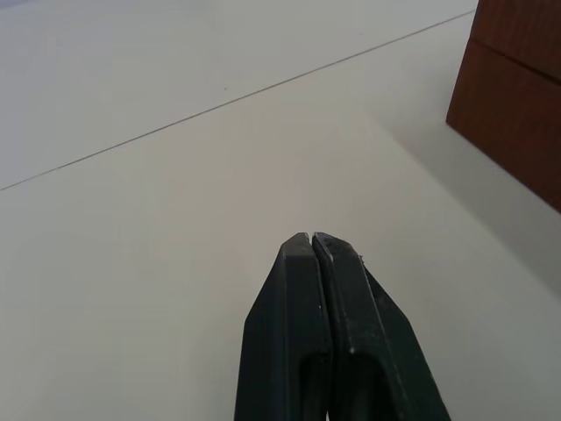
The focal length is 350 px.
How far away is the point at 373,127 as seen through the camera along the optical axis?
0.222m

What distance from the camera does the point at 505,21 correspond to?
156mm

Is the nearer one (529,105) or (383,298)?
(383,298)

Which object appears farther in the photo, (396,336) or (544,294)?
(544,294)

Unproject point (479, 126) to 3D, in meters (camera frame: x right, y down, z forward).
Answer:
(0.111, -0.046, 0.191)

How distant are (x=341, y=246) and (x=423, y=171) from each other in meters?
0.138

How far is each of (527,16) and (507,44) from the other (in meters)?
0.014

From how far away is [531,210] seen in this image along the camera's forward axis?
170mm

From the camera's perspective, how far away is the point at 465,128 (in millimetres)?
201

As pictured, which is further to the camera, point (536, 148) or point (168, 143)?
point (168, 143)

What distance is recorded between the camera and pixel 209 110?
25.7 cm

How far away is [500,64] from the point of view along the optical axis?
0.166 m

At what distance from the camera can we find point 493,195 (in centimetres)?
17.9

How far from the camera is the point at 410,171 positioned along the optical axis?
0.196 metres

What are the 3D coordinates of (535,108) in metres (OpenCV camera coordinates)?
(0.118, -0.047, 0.158)

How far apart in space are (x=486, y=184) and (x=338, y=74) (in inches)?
5.39

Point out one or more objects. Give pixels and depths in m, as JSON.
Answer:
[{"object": "box", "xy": [517, 105], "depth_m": 0.165}]
